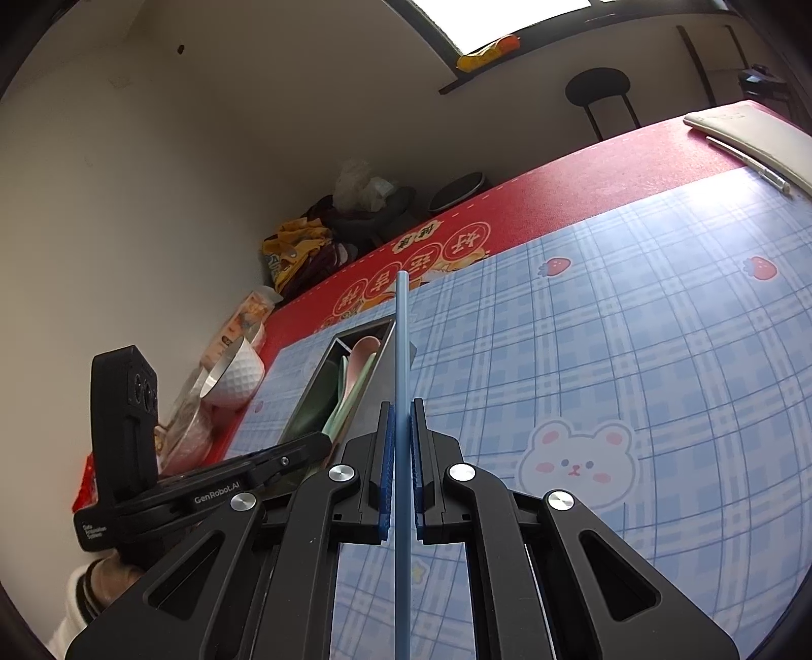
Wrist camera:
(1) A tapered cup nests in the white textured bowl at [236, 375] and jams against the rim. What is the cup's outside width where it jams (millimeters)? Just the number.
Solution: 141
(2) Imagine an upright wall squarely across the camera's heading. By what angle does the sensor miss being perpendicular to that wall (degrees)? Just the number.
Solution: 61
